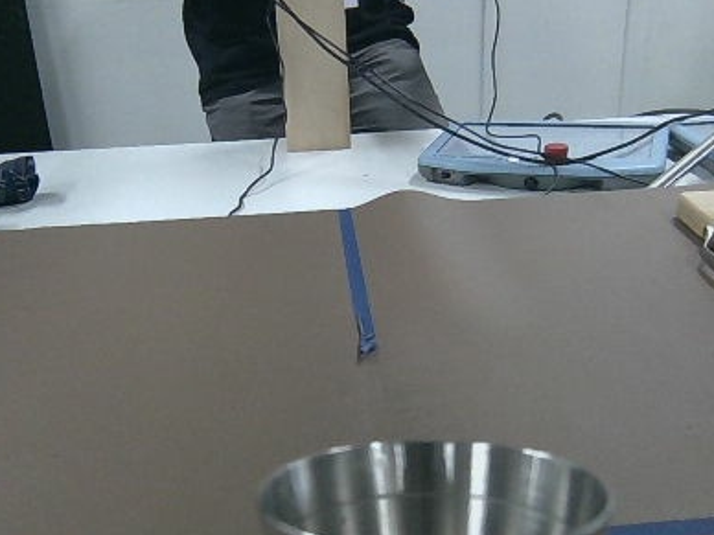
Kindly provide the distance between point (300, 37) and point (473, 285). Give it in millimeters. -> Somewhere around 776 millimeters.
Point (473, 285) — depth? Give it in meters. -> Its depth is about 0.53 meters.
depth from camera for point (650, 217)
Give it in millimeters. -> The depth is 623 millimeters.
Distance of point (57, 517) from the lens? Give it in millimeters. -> It's about 334 millimeters away.
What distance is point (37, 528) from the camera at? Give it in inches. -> Estimated at 13 inches.
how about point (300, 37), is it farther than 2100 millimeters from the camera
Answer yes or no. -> No.
